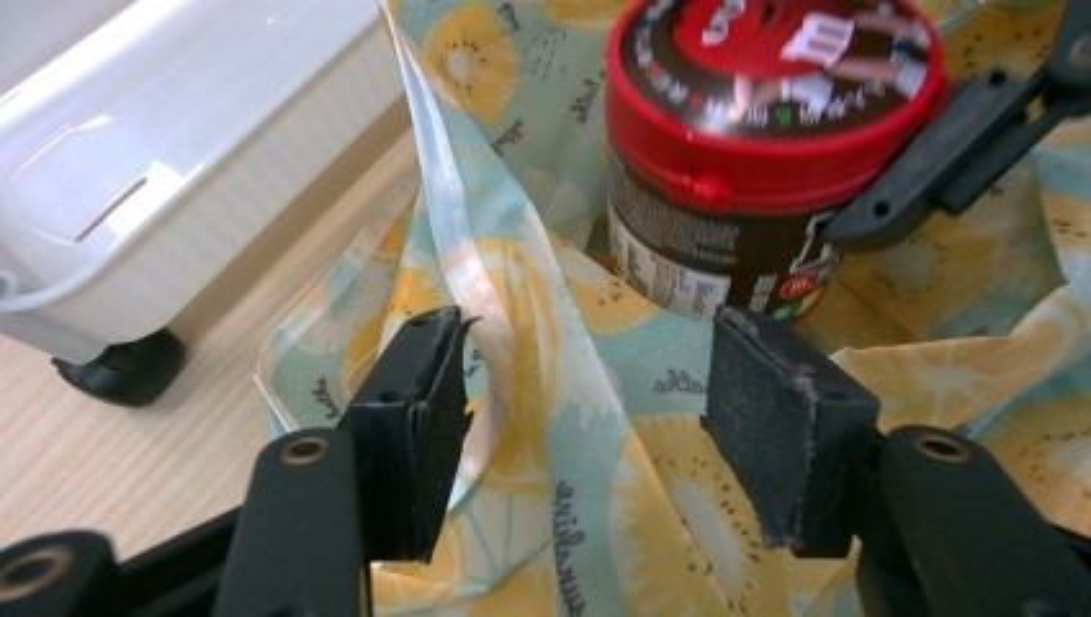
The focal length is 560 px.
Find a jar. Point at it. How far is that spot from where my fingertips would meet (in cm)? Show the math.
Where the fingertips would meet: pixel (593, 345), depth ~ 11.4 cm
Jar: pixel (734, 194), depth ~ 11.2 cm
Forward = object depth - fingertip depth = 11.2 - 11.4 = -0.2 cm
Right of the fingertips ~ 2.8 cm
Down from the fingertips ~ -3.0 cm
Straight-line distance = sqrt(forward**2 + right**2 + down**2) = sqrt((-0.2)**2 + 2.8**2 + (-3.0)**2) = 4.1 cm
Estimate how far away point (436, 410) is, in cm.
7.9
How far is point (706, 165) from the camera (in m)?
0.110
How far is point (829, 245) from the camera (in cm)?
12.4
